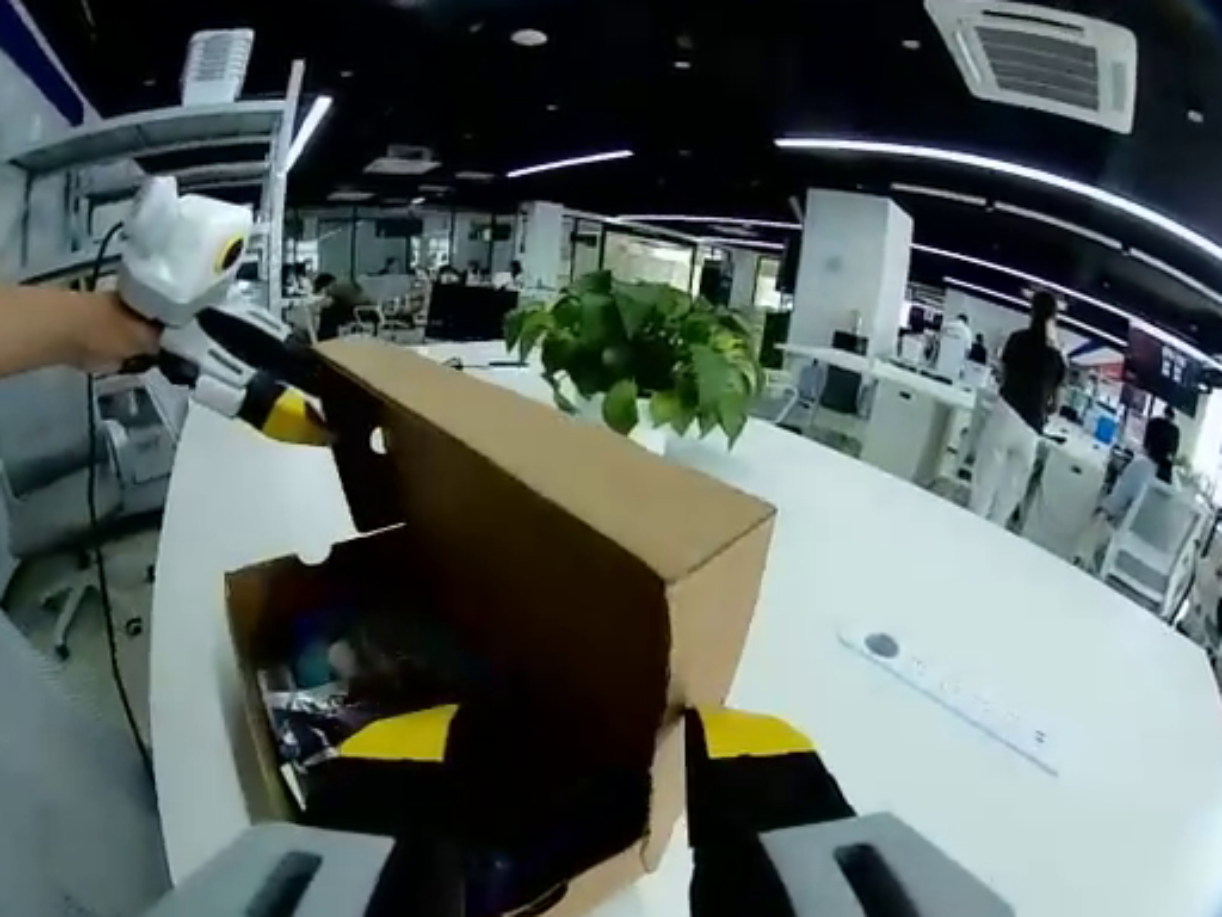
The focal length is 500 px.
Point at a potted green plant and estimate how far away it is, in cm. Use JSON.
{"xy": [643, 345], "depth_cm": 61.5}
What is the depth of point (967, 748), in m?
0.286
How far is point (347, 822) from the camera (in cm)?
6.6
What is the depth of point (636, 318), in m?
0.577
